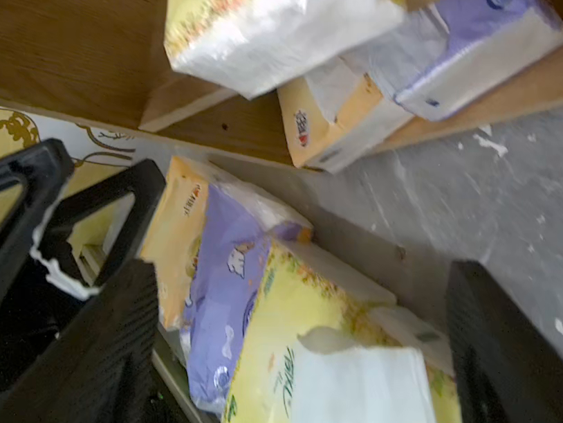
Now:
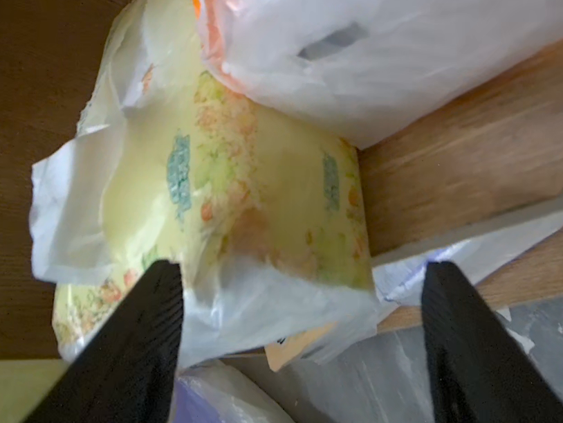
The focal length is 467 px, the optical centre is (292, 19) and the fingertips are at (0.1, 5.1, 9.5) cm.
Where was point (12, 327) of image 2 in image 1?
[96, 98]
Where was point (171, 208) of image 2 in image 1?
out of view
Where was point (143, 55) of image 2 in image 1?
out of view
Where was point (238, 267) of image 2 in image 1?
out of view
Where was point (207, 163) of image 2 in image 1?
out of view
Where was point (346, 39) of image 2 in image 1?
out of view
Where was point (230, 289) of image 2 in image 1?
out of view
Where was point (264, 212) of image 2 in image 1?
out of view
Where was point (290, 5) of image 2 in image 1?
out of view
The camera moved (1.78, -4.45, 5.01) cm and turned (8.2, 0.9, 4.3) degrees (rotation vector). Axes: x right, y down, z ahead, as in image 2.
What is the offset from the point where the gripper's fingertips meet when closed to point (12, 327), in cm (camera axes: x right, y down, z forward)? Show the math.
Match in image 1: (96, 98)
Lens distortion: small, but non-square pixels can throw off triangulation
Depth by eye ≈ 22.9 cm
Right of the camera ≈ -13.9 cm
Down from the camera ≈ 14.2 cm
From the fingertips = (right, down, depth) - fingertips = (-13.9, 14.2, 22.9) - (0.1, 5.1, 9.5) = (-14.0, 9.1, 13.4) cm
If I closed now, would that point be between the fingertips? no
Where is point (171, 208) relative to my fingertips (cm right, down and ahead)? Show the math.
Match in image 1: out of view, so can't triangulate
Depth by eye ≈ 11.0 cm
Right of the camera ≈ -2.9 cm
Down from the camera ≈ 4.2 cm
From the fingertips = (right, down, depth) - fingertips = (-2.9, 4.2, 11.0) - (0.1, 5.1, 9.5) = (-3.0, -0.9, 1.5) cm
If I closed now, would that point be between the fingertips? no
